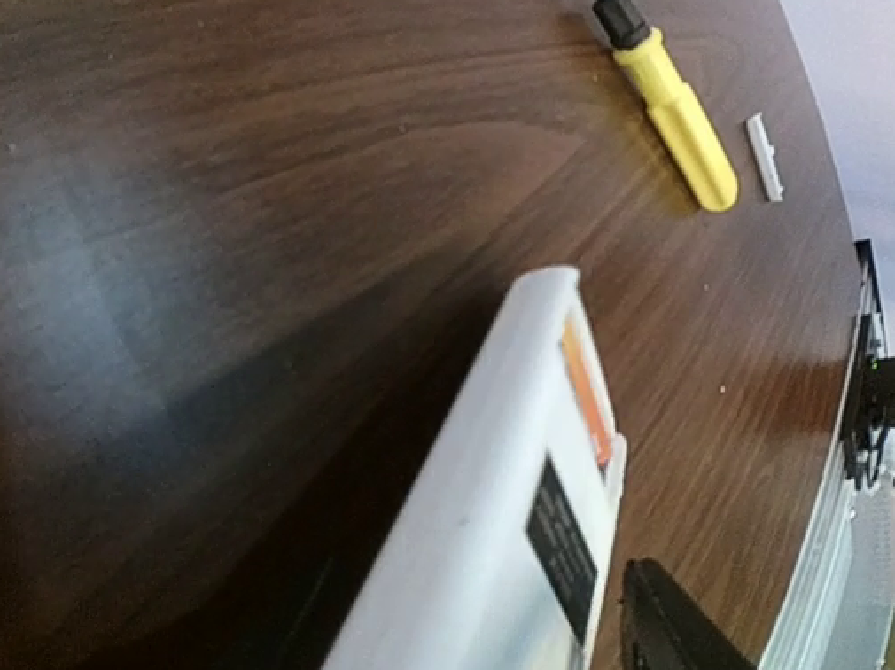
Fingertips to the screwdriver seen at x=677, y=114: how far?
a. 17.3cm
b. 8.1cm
a
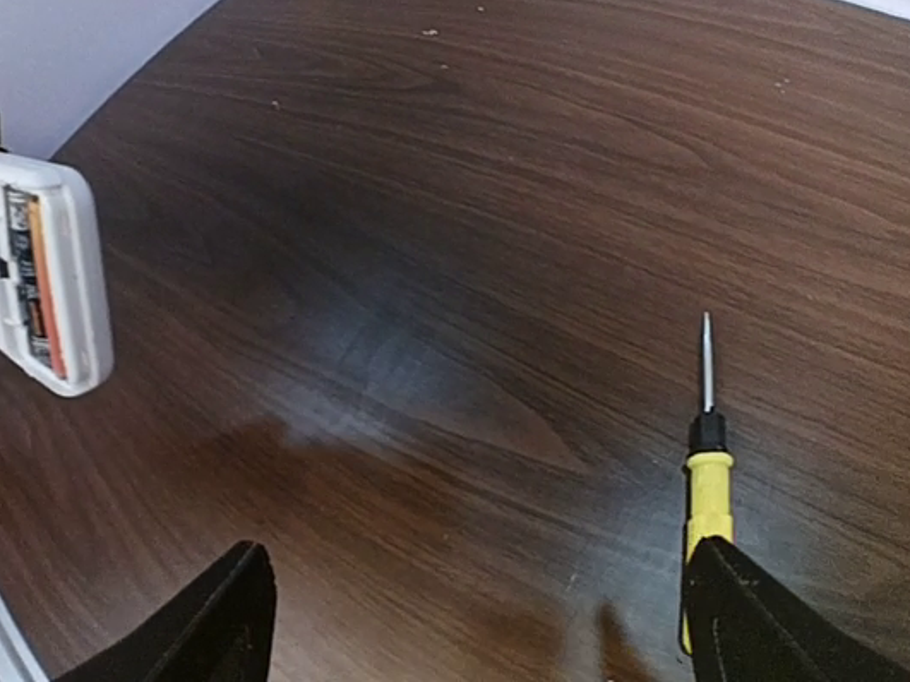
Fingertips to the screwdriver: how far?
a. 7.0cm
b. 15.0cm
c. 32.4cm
b
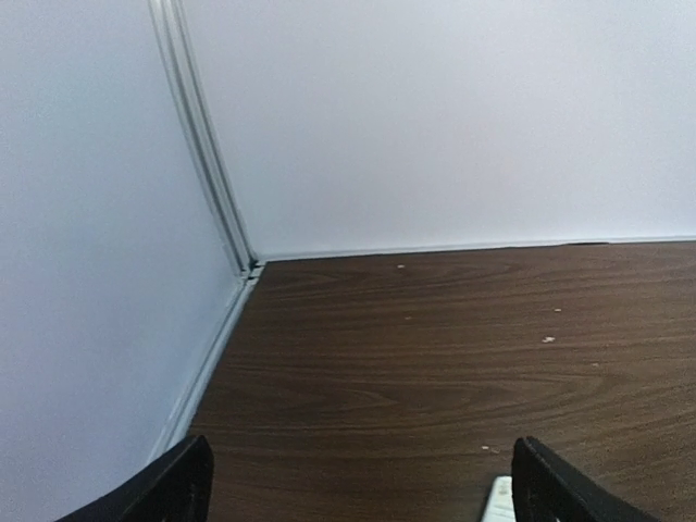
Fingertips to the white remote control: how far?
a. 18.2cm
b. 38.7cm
a
